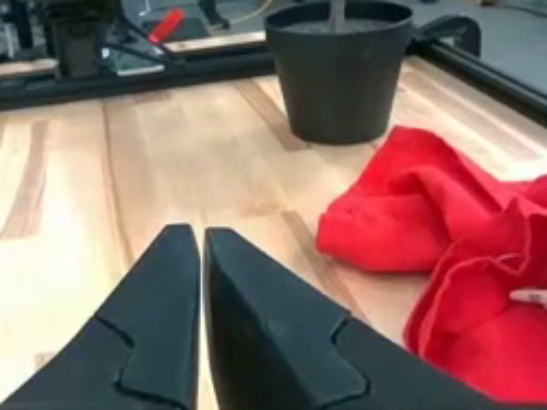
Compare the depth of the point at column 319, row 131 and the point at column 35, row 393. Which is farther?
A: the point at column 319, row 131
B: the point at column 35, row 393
A: the point at column 319, row 131
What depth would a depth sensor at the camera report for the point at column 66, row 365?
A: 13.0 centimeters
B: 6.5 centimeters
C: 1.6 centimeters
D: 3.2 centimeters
B: 6.5 centimeters
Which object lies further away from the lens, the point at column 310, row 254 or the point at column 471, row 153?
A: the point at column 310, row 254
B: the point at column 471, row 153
B: the point at column 471, row 153
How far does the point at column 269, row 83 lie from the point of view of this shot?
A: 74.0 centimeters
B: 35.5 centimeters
A: 74.0 centimeters
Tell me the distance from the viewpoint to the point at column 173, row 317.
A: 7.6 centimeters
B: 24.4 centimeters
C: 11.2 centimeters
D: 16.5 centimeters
A: 7.6 centimeters
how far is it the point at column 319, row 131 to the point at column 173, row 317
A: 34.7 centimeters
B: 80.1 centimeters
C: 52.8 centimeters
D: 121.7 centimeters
C: 52.8 centimeters
